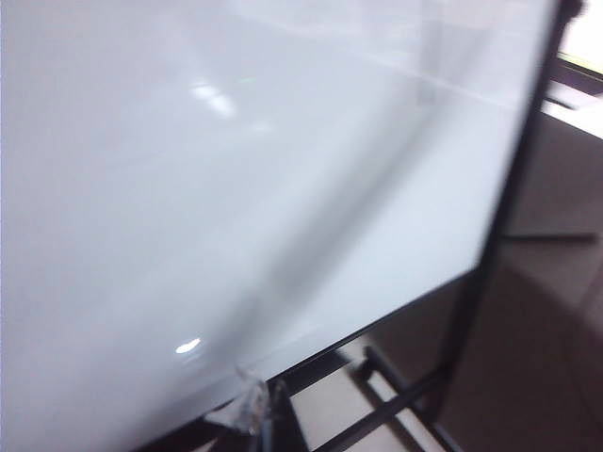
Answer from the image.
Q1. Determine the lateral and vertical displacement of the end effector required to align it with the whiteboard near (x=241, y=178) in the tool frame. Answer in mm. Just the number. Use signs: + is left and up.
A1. +53, -64

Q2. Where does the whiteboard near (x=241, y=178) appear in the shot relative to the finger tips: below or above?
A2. above

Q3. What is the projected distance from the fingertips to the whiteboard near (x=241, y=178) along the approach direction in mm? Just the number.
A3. 282

